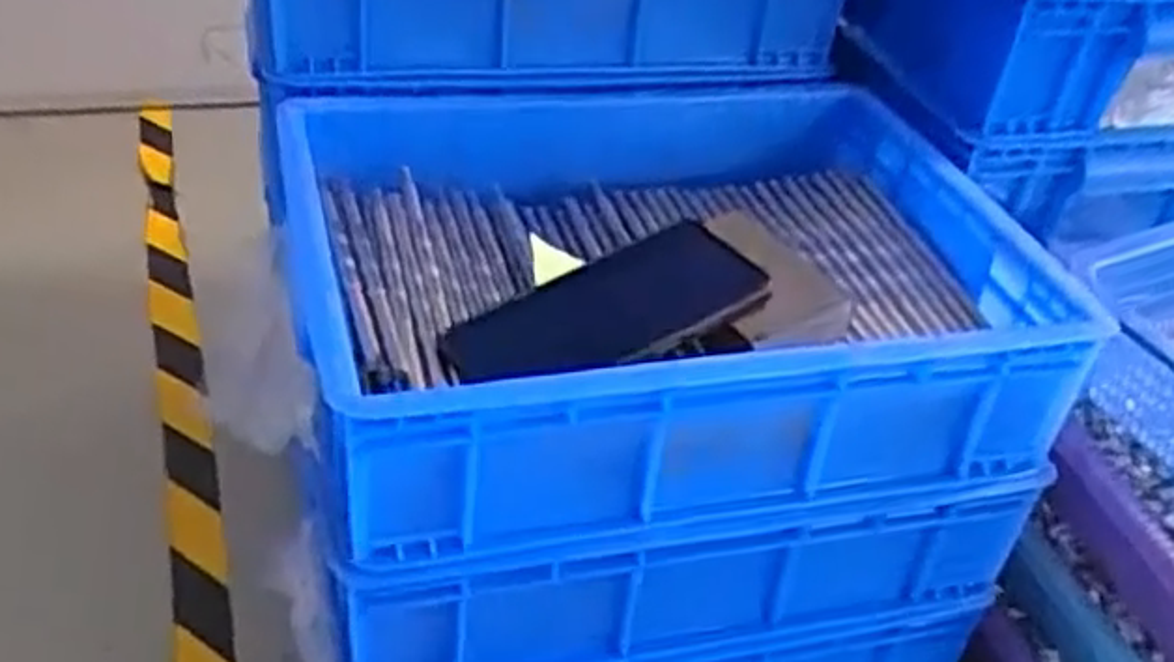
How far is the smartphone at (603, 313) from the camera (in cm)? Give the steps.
Opposite edges: (460, 382), (742, 254)
True size across the line of sight ≈ 16.1 cm
Apparent size = √((742 − 460)² + (382 − 254)²) = 310 px
Focal length ≈ 1150 px
Depth = focal length × true size / apparent size = 1150 × 16.1 / 310 = 59.7 cm
